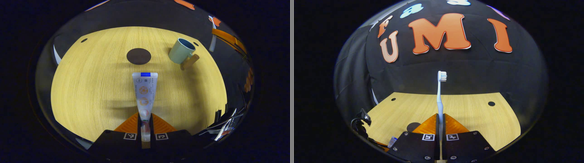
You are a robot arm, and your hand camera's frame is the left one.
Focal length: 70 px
Estimate the dark round coaster located at [139, 56]'s real width, not how big it looks in the image.
9.5 centimeters
So which is further, the dark round coaster located at [139, 56] or the wooden desktop located at [90, 86]?
the dark round coaster
Estimate, in the real 3D scene, the distance from the dark round coaster located at [139, 56] to the wooden handle located at [190, 61].
18.9 centimeters
Compare the depth of the pale green cup located at [181, 52] and the white toothpaste tube located at [145, 90]; which is closer to the camera?
the white toothpaste tube
